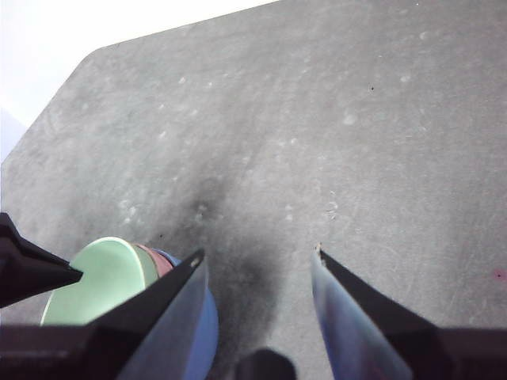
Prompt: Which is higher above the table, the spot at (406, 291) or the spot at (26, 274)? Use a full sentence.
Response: The one that's higher is the spot at (26, 274).

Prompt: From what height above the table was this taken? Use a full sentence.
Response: The lens's height over the table is 33.3 centimetres.

